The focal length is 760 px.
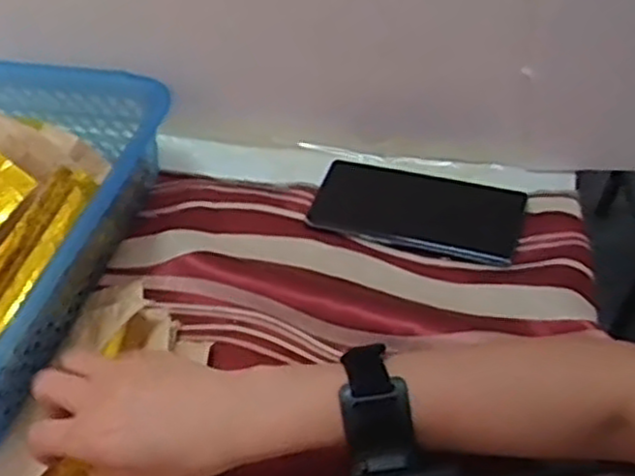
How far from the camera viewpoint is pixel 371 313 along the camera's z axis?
0.521 meters

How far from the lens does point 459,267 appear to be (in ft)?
1.779

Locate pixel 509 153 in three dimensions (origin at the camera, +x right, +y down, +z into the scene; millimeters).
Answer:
(158, -69, 620)

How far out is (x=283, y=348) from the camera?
52.0 cm

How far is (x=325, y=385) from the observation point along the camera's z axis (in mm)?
407

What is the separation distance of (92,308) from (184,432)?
188 mm

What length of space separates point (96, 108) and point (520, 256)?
0.362 m

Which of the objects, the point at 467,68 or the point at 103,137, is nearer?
the point at 467,68

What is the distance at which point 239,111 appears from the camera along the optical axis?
29.87 inches

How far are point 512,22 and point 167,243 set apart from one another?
11.57 inches

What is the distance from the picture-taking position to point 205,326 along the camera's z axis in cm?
53.6

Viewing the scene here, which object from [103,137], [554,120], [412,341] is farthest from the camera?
[103,137]

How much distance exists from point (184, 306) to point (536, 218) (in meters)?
0.267

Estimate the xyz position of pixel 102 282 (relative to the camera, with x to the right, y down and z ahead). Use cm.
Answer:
(-16.1, 3.3, 57.2)

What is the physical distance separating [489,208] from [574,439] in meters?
0.209

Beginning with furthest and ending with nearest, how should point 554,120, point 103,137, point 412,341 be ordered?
point 103,137 > point 554,120 > point 412,341

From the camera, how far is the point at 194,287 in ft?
1.828

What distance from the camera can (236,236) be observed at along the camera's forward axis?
59.1 cm

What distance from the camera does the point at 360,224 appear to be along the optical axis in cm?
58.3

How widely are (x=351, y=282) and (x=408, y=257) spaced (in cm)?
4.7

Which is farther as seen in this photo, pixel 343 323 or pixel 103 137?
pixel 103 137

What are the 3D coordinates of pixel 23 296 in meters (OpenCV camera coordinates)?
(-0.183, 0.036, 0.477)

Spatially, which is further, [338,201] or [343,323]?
[338,201]
